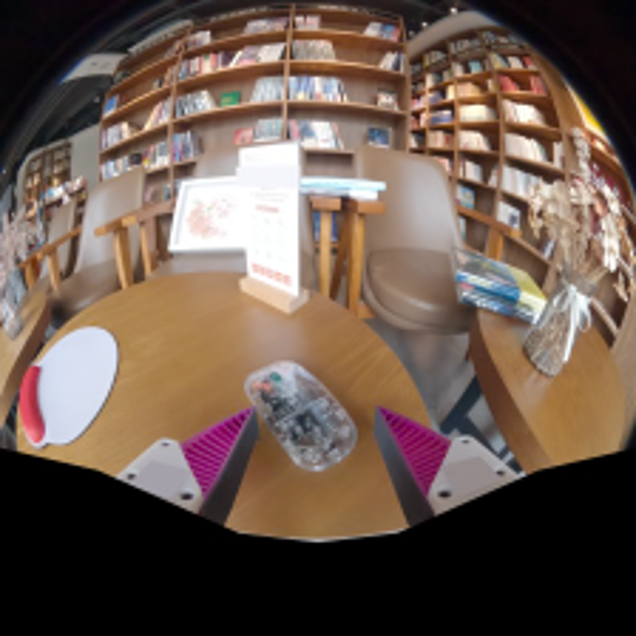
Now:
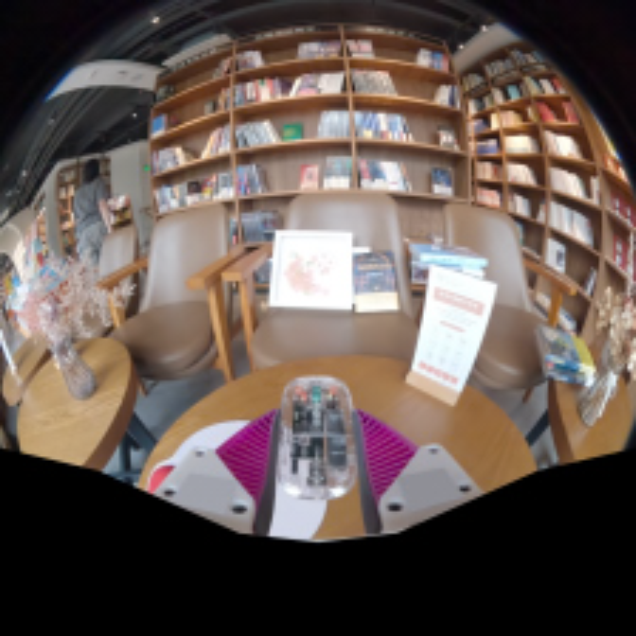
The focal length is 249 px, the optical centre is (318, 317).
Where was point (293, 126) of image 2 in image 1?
[231, 94]
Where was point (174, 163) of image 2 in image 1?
[119, 138]
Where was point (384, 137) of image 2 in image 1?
[317, 98]
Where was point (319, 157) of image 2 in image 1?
[253, 121]
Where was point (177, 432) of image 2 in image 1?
[51, 344]
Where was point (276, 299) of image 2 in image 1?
[176, 243]
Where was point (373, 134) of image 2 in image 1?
[306, 96]
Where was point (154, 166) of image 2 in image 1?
[102, 143]
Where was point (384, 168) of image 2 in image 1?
[315, 128]
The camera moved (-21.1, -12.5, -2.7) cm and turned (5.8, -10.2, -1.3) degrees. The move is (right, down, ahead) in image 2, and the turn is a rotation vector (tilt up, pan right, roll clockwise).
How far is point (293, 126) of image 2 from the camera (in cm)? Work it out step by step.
Same point in image 1: (231, 94)
Lens distortion: too large to triangulate
Depth ≈ 152.3 cm
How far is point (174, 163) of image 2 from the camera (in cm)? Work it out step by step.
Same point in image 1: (119, 138)
Lens distortion: too large to triangulate
Depth ≈ 154.1 cm
